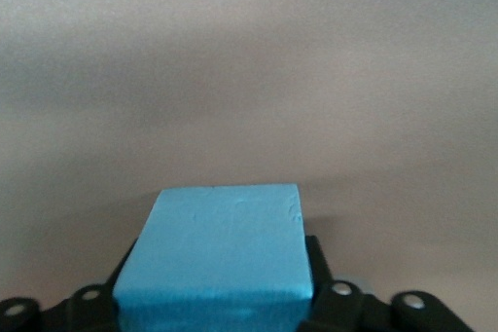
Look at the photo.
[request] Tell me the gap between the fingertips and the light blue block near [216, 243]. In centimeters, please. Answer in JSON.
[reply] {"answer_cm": 3.9}
